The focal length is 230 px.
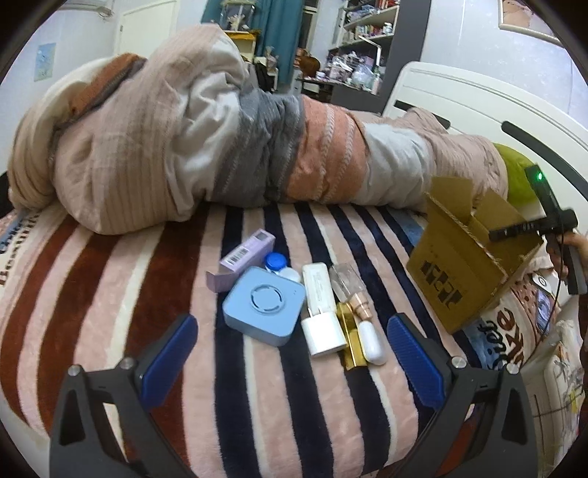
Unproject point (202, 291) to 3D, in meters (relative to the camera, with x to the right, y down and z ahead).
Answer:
(-0.117, 0.055, 0.269)

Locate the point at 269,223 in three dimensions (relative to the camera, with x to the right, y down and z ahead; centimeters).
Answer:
(-4.4, -4.7, 40.8)

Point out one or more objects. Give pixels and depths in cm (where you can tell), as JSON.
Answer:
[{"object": "purple carton", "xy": [247, 254], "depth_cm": 28.3}, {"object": "white capsule", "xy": [371, 344], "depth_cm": 22.5}, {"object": "white headboard", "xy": [478, 107]}, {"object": "glass bottle", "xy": [347, 287]}, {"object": "white charger", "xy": [323, 331], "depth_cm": 23.5}, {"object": "white tube", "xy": [318, 283], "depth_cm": 30.1}]

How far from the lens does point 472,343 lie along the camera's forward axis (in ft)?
0.860

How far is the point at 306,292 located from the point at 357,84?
1.600 m

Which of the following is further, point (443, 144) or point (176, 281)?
point (443, 144)

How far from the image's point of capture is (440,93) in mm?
788

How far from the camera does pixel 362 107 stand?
1260 millimetres

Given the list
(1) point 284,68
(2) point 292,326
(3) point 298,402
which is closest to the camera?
(3) point 298,402

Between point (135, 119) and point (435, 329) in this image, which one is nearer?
point (135, 119)

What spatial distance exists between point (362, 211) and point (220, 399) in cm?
46.1

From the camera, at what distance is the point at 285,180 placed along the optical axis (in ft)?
1.315

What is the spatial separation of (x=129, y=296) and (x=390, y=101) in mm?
1688

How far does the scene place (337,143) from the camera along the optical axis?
367 mm

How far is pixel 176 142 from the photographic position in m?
0.247

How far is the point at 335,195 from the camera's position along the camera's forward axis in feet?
1.453

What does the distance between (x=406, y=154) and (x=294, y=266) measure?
308 millimetres

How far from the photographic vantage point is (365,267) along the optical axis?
358 mm
